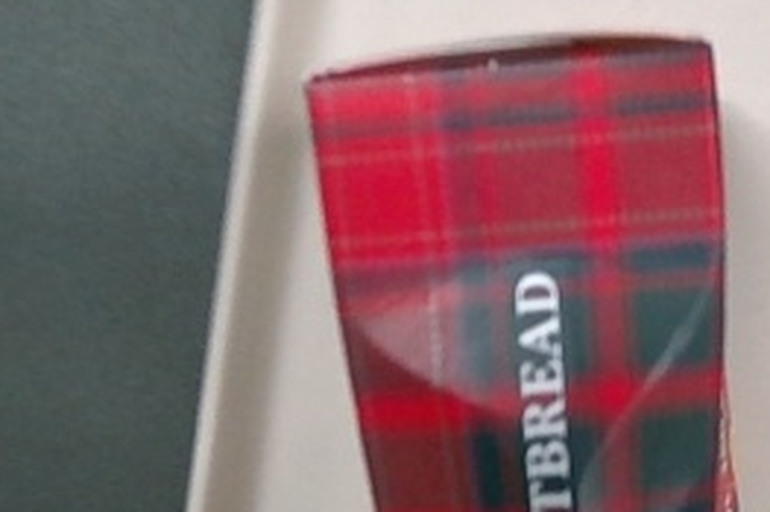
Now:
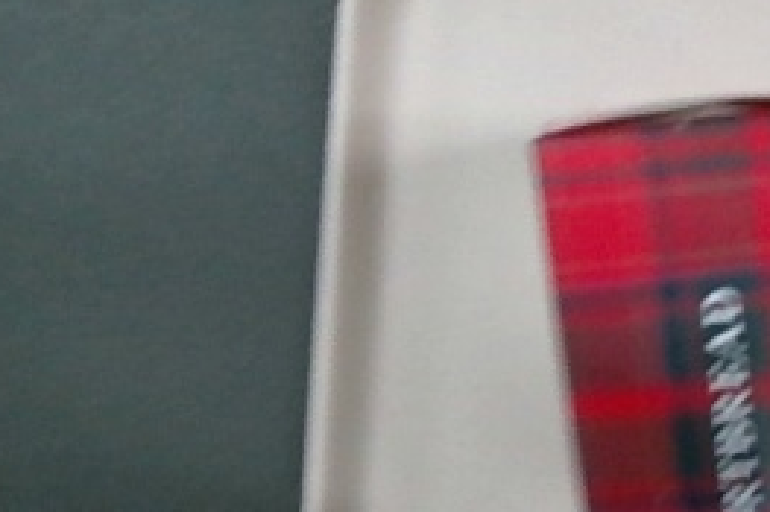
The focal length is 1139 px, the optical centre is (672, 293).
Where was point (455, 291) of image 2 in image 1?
hidden
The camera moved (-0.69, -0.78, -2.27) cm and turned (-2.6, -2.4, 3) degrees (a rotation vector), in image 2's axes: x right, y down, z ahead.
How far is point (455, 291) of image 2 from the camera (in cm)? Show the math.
Same point in image 1: hidden, so can't triangulate
Depth ≈ 24.3 cm
